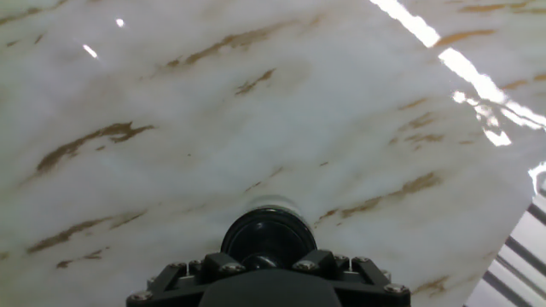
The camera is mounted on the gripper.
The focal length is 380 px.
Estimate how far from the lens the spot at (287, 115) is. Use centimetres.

Approximately 37.1 centimetres

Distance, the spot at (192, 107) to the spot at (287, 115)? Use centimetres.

Approximately 9.1 centimetres

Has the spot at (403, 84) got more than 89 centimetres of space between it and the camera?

Nope

